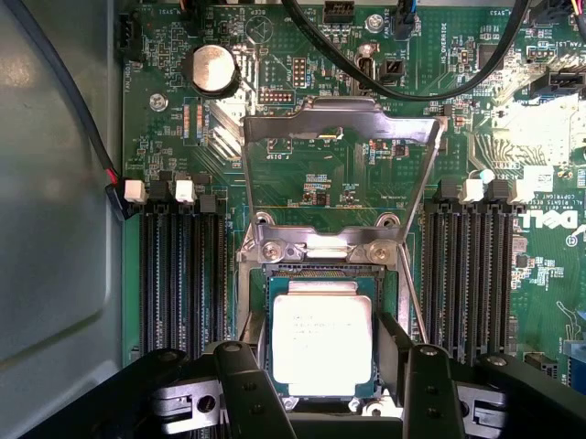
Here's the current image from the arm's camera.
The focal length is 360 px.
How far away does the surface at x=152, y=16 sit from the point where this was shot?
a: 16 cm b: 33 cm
a
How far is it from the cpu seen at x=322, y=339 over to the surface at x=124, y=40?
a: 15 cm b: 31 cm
a
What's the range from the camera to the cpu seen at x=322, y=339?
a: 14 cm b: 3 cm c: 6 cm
a
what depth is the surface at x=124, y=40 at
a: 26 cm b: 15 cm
b
